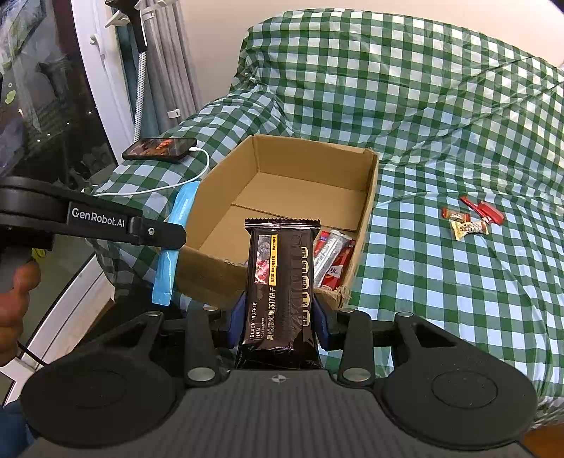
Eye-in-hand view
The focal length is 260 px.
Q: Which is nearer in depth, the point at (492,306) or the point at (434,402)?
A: The point at (434,402)
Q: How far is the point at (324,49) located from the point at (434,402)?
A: 81.7 cm
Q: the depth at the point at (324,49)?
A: 61.3 cm
